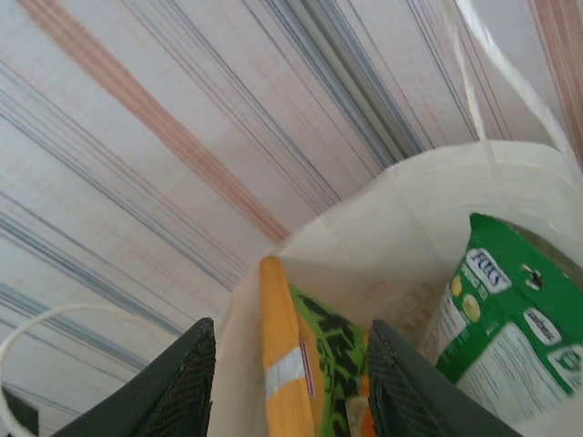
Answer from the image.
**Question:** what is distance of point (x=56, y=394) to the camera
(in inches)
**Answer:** 20.6

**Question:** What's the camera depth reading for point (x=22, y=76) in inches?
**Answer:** 16.1

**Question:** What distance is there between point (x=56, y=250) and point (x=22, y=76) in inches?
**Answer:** 8.5

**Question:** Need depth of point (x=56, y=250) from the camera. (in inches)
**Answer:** 18.5

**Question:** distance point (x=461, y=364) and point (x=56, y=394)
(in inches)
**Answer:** 22.3

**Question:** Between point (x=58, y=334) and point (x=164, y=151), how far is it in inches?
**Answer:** 11.7

